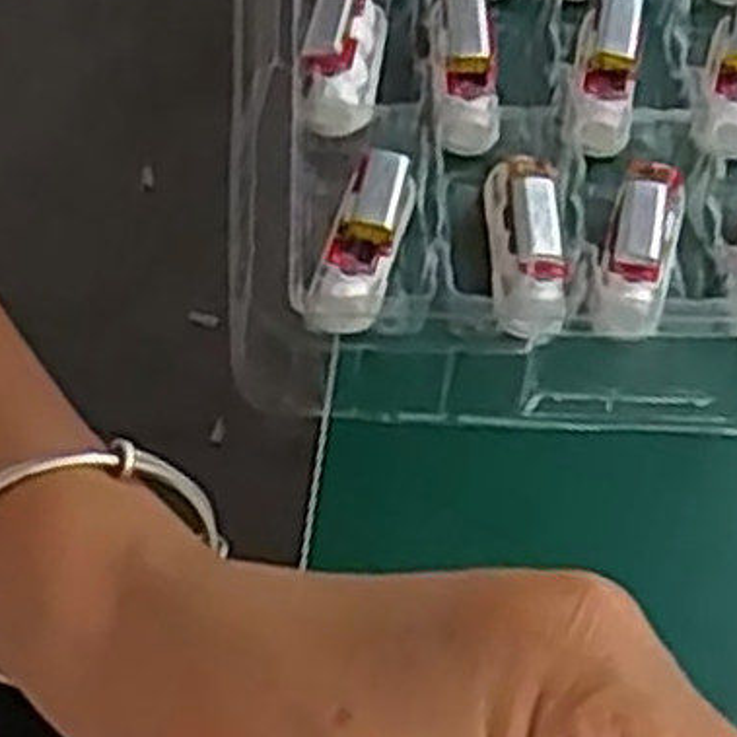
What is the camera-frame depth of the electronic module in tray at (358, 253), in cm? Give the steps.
Edge pixels: (393, 151), (332, 334)
Actual size across the line of sight ~ 5.7 cm
Size in the image = sqrt((393 - 332)**2 + (334 - 151)**2) = 193 px
Focal length ~ 1380 px
Distance = focal length * actual size / size in the image = 1380 * 5.7 / 193 = 40.8 cm
